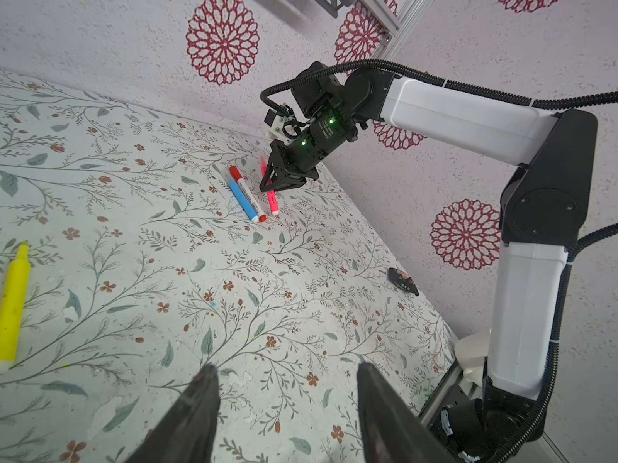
[request] To slide the yellow pen @ (4,341) until it touches the blue pen @ (241,198), which way, left or right, must the yellow pen @ (4,341) be pushed as seen in the image? Format: JSON
[reply] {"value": "right"}
[request] With only the camera's flash as light, would the blue pen @ (241,198) receive more flash light than the yellow pen @ (4,341)? Format: JSON
[reply] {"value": "no"}
[request] To focus on the yellow pen @ (4,341) instead of the blue pen @ (241,198), should a photographer set the lens nearer or farther? Format: JSON
[reply] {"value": "nearer"}
[request] To separate the yellow pen @ (4,341) from the blue pen @ (241,198) by inserting the gripper between them, on which side of the blue pen @ (241,198) does it enter in the image, left or right? Format: JSON
[reply] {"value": "left"}
